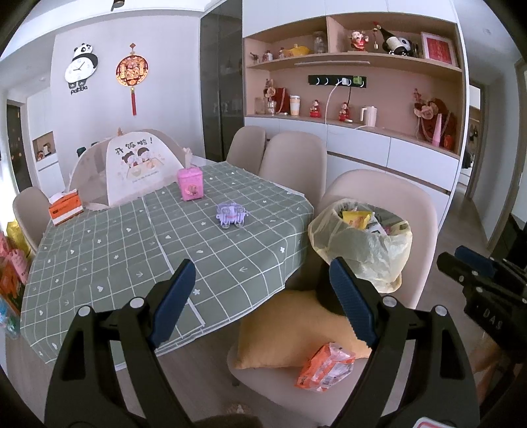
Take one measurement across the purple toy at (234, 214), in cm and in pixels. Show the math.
Actual size ≈ 8.1 cm
Endpoints: (215, 216), (247, 214)
Apparent size = √((247 − 215)² + (216 − 214)²) = 32 px
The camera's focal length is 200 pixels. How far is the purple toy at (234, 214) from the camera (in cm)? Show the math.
Distance from the camera = focal length × actual size / apparent size = 200 × 8.1 / 32 = 50.6 cm
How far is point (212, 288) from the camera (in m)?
0.332
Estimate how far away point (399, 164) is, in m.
0.904
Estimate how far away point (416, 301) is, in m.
0.419
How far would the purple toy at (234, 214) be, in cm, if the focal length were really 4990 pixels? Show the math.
Distance from the camera = focal length × actual size / apparent size = 4990 × 8.1 / 32 = 1263.1 cm
